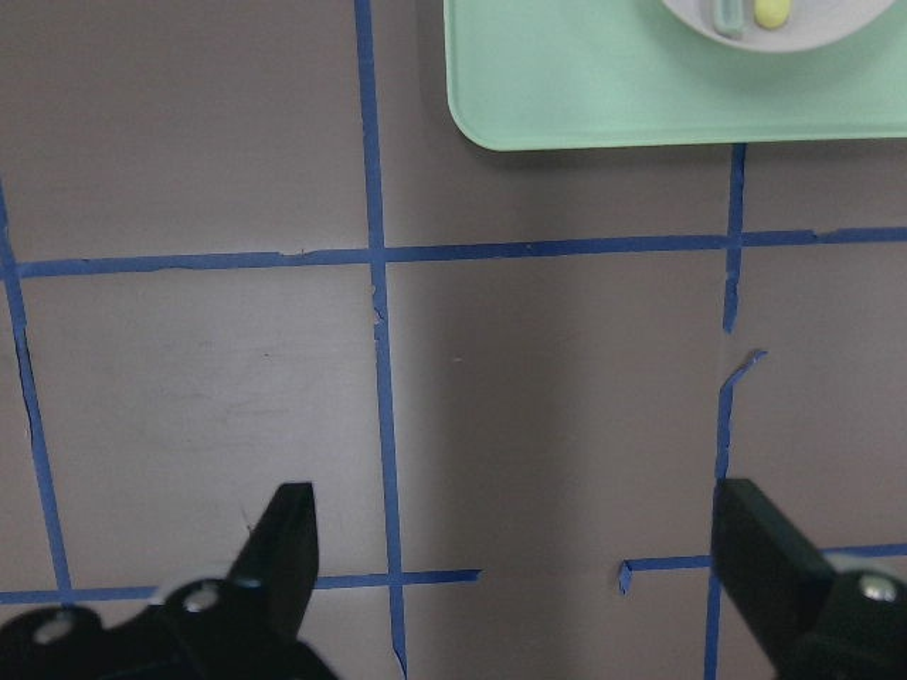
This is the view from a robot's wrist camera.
Prompt: does the gripper need to shift left to line up with the plate at column 819, row 21
True or false?
Response: False

Prompt: Relative to the claw's center line in the wrist camera, how far up or down is the plate at column 819, row 21?
Response: Up: 17.8 centimetres

Prompt: How far must you still advance to be level with the plate at column 819, row 21?
Response: 29.7 centimetres

